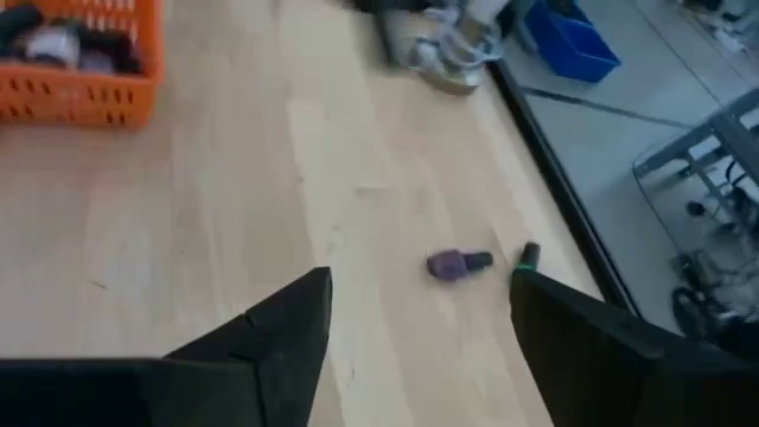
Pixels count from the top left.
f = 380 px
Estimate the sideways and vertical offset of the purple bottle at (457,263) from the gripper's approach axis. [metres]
Go 0.051 metres to the right and 0.094 metres down.

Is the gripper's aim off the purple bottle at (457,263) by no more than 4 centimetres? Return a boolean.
False

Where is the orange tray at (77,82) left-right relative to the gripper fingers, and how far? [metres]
Roughly 0.191 metres to the left.

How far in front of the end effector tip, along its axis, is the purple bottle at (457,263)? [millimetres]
186 millimetres or so.

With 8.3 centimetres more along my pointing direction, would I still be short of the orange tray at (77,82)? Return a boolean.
True

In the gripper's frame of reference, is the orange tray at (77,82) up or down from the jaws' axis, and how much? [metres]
For the arm to point straight at the orange tray at (77,82), its up/down shift in the tool frame is 0.050 metres up.

